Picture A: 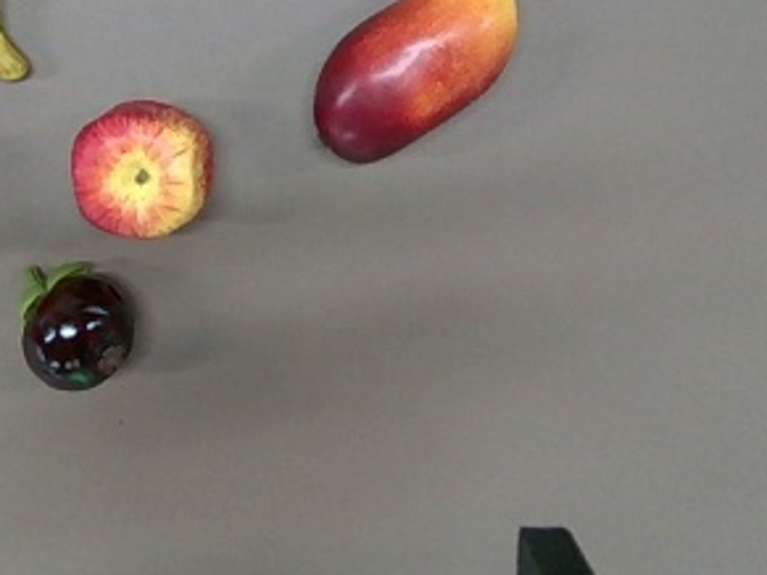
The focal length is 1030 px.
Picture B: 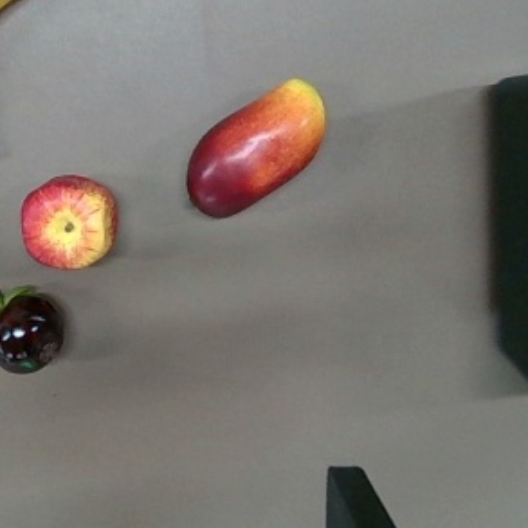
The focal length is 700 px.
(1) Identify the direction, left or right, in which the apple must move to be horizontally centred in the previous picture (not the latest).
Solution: right
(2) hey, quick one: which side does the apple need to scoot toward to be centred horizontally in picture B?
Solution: right
